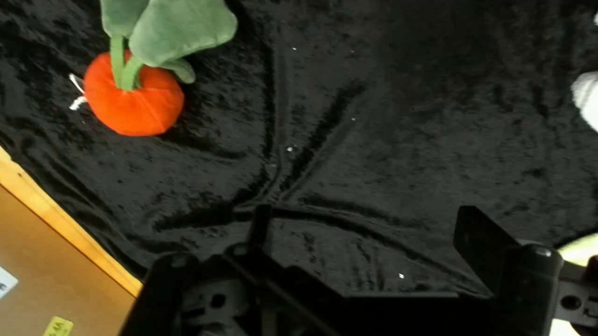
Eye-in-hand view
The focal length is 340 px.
[request] Please tell me whether the spot at pixel (101, 182) or the spot at pixel (534, 140) is farther from the camera.
[reply] The spot at pixel (101, 182)
[request] How far is the spot at pixel (178, 251) from me, looking through this camera? [mm]
[reply] 480mm
[request] How far back from the lens is the spot at pixel (47, 194)? [mm]
[reply] 460mm
[request] Estimate the camera's range to the spot at pixel (62, 168). [mm]
[reply] 432mm
[request] Compute the norm of the vector from the spot at pixel (47, 194) to the spot at pixel (444, 84). [mm]
[reply] 503mm
[request] How far away from the viewer does the spot at pixel (431, 203) sit? [mm]
[reply] 356mm
